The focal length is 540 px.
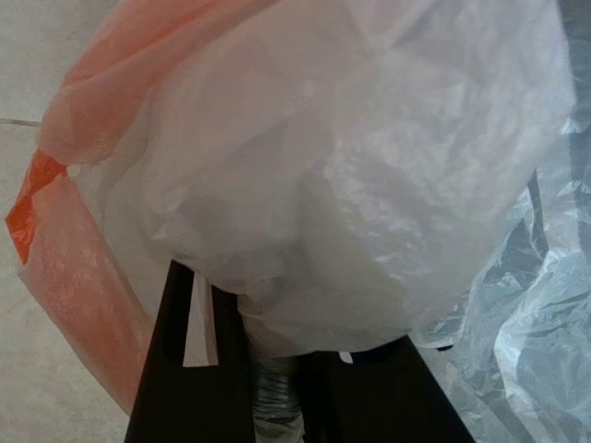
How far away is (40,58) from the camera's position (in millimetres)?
288

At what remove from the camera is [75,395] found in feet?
1.307

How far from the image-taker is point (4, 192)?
308mm

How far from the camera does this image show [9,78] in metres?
0.285

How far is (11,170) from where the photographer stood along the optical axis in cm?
30.5

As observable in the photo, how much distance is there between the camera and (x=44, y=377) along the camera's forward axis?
1.237 ft

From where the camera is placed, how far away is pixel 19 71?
0.285 meters
